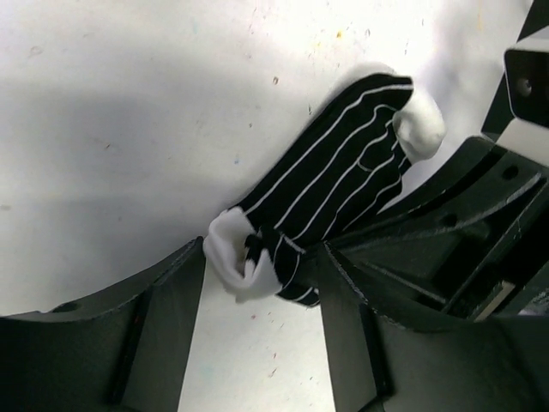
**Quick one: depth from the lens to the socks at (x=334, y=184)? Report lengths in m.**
Around 0.183 metres.

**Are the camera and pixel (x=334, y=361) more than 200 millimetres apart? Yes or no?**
no

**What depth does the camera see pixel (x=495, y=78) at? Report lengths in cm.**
27.7 centimetres or so.

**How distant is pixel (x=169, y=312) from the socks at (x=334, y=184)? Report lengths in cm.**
Around 11.3 centimetres.

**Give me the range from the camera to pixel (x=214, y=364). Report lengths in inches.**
The depth is 7.3 inches.

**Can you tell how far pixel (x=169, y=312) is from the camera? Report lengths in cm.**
It's 10.1 centimetres away.

